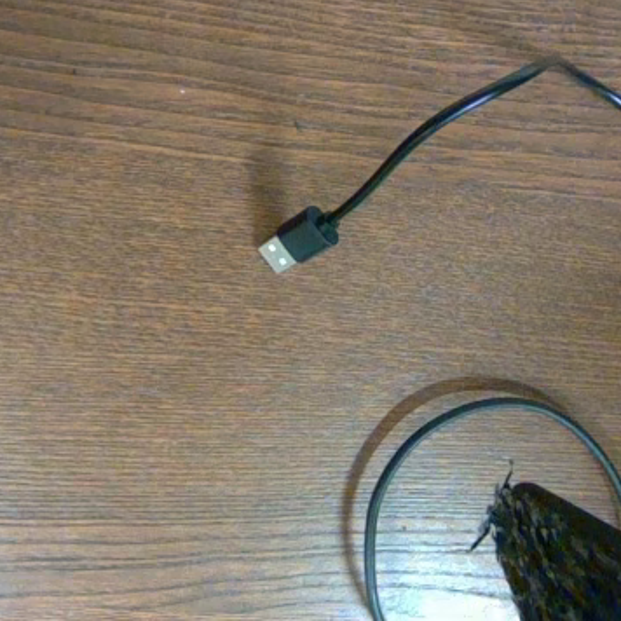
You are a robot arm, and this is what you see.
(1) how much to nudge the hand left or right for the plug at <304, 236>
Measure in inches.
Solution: Something like 0.8 in right.
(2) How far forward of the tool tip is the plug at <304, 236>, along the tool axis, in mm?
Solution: 105 mm along the approach axis.
